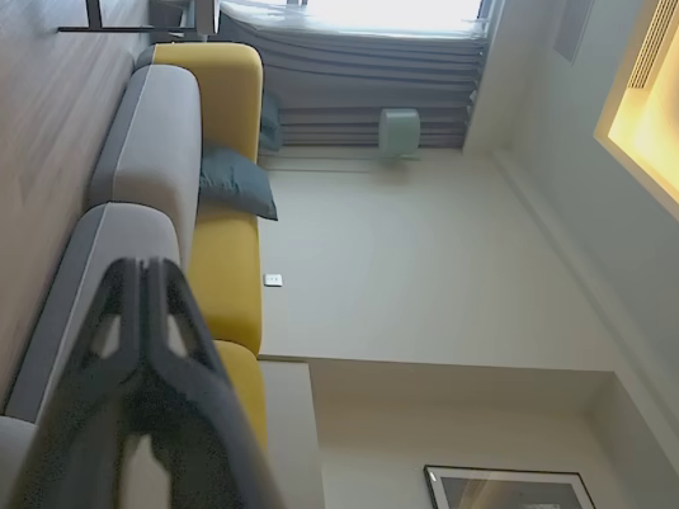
Estimate depth: pixel x=441, y=438. Report lengths in centimeters. Digits only.
=> 276
Distance of pixel x=517, y=65 from the lens, in centimeters? Digits only.
=> 378
How much distance separates the camera from pixel x=623, y=333, in centimeters? Digits only.
=> 300
How far off is pixel x=556, y=122 from whoever took this picture, in centimeters? Digits only.
=> 364
distance from camera to pixel x=361, y=222, in centimeters? Digits only.
=> 342
How far away does pixel x=62, y=15 sit from the point where this was shot, in centimeters? Digits only.
=> 157
